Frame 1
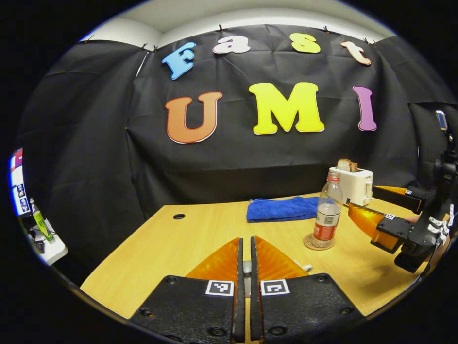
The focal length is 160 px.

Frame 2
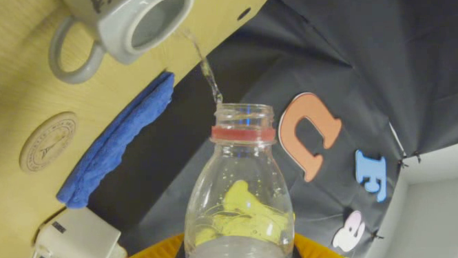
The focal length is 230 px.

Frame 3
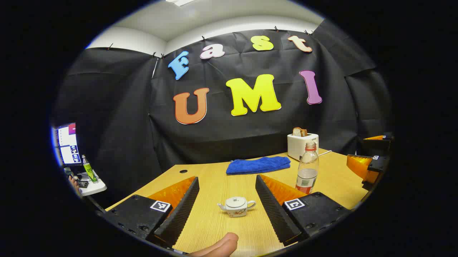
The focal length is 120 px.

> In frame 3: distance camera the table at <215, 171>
23.7 inches
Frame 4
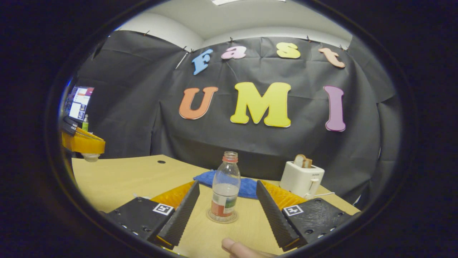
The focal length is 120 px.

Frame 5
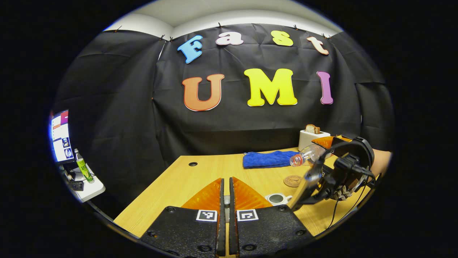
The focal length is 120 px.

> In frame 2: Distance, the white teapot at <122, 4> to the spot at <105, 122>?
14.9 inches
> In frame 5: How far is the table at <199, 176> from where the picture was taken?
18.2 inches
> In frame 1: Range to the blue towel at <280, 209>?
20.7 inches
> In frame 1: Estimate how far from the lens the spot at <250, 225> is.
19.4 inches
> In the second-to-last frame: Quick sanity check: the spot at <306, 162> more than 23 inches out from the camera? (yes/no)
no
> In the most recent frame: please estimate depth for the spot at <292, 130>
26.8 inches
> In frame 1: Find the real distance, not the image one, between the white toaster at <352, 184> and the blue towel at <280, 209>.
11.9 inches
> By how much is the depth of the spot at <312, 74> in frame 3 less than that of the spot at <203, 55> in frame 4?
16.1 inches
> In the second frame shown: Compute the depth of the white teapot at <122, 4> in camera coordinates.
2.5 inches
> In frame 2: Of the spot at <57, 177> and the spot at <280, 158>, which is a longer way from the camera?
the spot at <280, 158>
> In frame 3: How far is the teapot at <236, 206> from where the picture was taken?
8.5 inches
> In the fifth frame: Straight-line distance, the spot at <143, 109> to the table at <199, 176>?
24.3 inches
